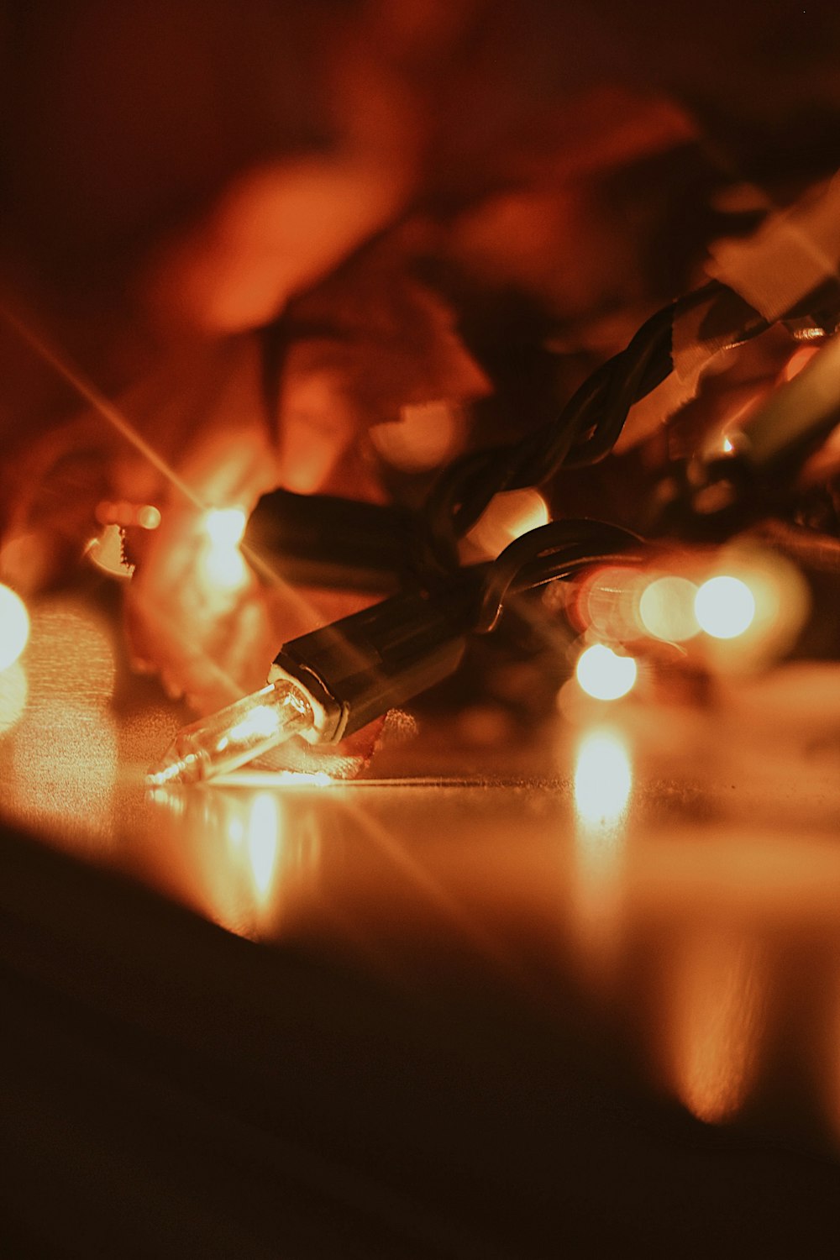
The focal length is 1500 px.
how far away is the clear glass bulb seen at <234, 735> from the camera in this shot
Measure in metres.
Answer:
0.150 m or so.
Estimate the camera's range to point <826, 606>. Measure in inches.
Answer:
About 6.7 in.
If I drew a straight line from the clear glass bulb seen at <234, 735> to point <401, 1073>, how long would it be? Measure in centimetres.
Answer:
About 5.5 cm, straight-line.
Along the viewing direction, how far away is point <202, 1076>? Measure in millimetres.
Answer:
102 mm from the camera.
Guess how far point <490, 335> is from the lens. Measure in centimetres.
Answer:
Close to 17.8 cm.
